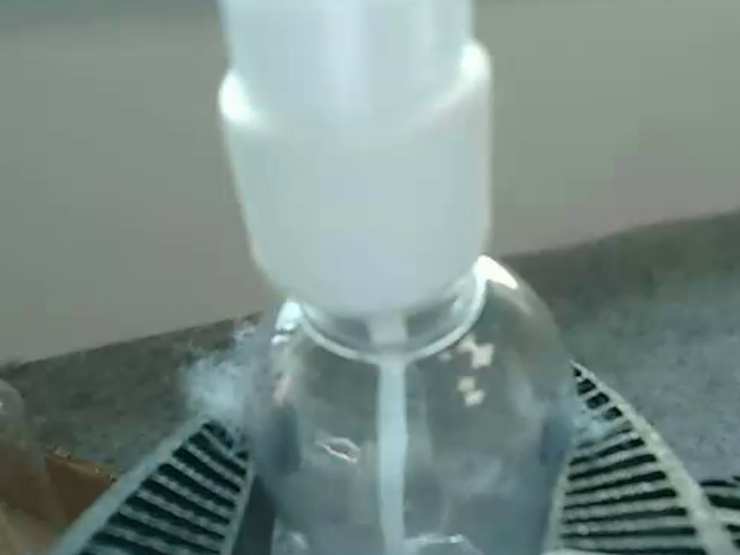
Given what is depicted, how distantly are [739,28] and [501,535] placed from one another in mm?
575

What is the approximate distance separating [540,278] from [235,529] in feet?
1.579

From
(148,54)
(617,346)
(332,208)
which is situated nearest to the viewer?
(332,208)

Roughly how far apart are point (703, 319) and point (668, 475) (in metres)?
0.440

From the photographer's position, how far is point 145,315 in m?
0.448

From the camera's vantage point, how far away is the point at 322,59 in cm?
6.0

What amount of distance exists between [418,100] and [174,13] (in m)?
0.374

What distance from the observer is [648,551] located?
0.277 feet

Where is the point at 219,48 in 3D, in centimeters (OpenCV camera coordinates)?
(-9.0, -13.7, 41.4)

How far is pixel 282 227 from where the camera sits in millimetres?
72

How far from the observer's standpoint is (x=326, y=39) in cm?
5.9

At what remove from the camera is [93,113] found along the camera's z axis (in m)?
0.399

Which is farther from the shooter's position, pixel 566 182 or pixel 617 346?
pixel 566 182

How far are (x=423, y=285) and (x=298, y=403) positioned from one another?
0.031 m

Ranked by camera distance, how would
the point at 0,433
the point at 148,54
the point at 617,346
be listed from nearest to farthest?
the point at 0,433
the point at 148,54
the point at 617,346

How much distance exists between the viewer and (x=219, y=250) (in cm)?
45.3

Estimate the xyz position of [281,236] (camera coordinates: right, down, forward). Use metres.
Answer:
(-0.009, -0.004, 0.073)

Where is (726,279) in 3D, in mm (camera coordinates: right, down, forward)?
(275, 2, 552)

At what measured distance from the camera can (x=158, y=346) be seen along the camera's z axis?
457mm

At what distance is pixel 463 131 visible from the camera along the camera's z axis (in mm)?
68

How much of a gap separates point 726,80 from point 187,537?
0.595 metres

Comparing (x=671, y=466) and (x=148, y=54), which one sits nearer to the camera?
(x=671, y=466)

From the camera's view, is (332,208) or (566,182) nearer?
(332,208)
